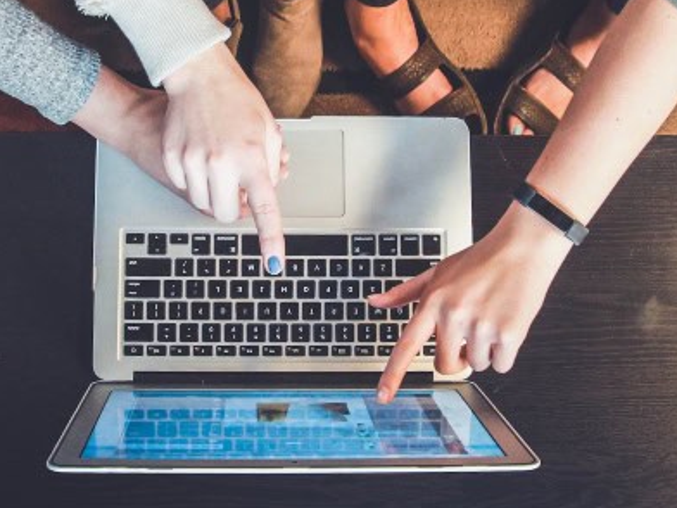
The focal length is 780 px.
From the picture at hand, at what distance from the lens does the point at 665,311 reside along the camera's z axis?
75 centimetres

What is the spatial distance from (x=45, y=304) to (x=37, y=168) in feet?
0.42

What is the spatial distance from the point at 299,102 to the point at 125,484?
0.68 m

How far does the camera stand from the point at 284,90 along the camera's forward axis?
3.83 ft

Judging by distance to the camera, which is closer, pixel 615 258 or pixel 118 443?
pixel 118 443

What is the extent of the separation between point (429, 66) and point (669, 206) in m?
0.53

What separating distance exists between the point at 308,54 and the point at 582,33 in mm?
432

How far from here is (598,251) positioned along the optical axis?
75cm

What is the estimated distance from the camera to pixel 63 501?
0.68m

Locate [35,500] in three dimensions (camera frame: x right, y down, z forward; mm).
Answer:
(-271, 220, 681)

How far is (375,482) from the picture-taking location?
71 centimetres

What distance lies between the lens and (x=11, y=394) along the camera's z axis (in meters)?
0.70

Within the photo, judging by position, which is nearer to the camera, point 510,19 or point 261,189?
point 261,189

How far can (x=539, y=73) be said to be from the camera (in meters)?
1.23

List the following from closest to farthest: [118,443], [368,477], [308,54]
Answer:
[118,443], [368,477], [308,54]

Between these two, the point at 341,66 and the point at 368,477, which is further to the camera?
the point at 341,66

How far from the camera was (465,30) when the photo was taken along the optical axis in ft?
4.32

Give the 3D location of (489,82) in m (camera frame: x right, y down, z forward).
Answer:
(0.25, -0.28, 1.31)

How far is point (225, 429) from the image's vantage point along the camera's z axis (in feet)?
2.05

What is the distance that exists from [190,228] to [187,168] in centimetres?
8

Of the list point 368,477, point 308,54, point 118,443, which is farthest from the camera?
point 308,54

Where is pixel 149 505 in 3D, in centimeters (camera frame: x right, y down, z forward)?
(-17, 23, 69)

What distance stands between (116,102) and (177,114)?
2.5 inches
